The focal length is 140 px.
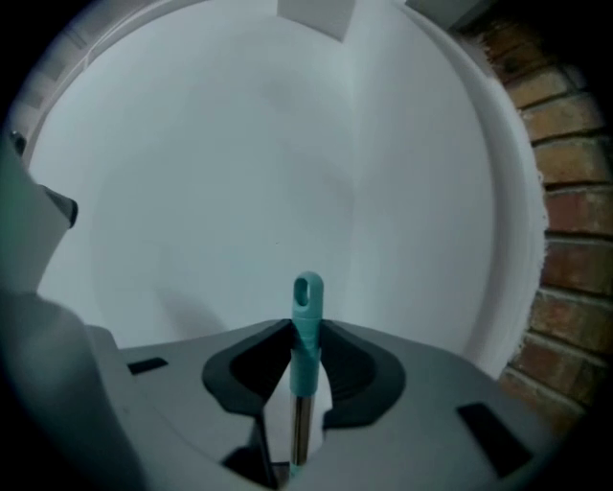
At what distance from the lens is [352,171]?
0.164 m

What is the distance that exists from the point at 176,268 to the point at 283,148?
0.198 meters

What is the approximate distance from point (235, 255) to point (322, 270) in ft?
0.336

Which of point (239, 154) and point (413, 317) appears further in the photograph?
point (239, 154)

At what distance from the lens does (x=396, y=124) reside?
9.6 centimetres

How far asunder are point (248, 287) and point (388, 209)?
0.169 meters

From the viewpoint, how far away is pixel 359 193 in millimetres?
162

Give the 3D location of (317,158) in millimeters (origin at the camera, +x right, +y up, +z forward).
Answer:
(12, 103, 156)

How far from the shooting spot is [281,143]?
0.149 m

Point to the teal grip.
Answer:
(306,312)

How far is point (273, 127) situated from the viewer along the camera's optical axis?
0.145 meters

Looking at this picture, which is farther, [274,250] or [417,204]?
[274,250]

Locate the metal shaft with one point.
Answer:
(299, 432)

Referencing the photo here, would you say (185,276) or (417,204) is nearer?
(417,204)

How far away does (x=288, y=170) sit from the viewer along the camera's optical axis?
6.04 inches

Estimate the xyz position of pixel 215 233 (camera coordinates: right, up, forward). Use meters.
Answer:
(-0.104, 0.014, 0.149)

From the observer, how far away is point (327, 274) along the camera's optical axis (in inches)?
6.71

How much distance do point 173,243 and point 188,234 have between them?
2.5 centimetres

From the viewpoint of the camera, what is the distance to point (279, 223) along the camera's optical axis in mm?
158
